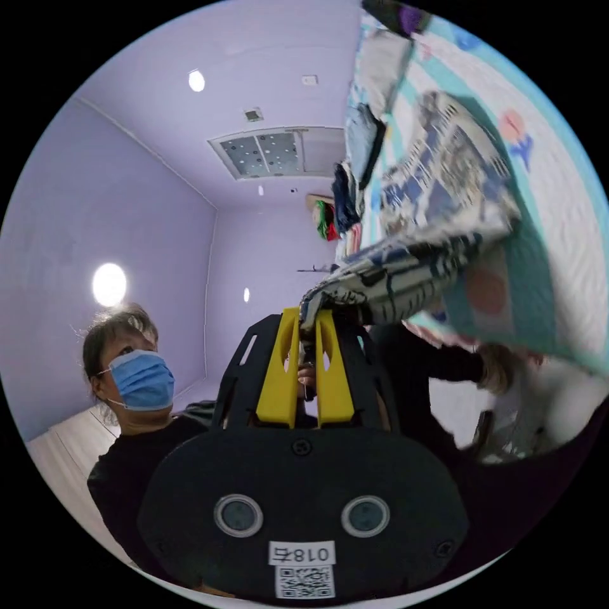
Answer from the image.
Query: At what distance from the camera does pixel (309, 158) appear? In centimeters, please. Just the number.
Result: 153.7
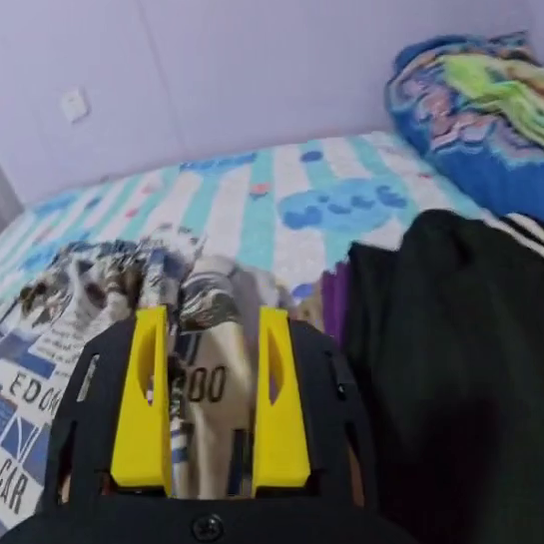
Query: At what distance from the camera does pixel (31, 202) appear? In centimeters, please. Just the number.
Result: 91.2
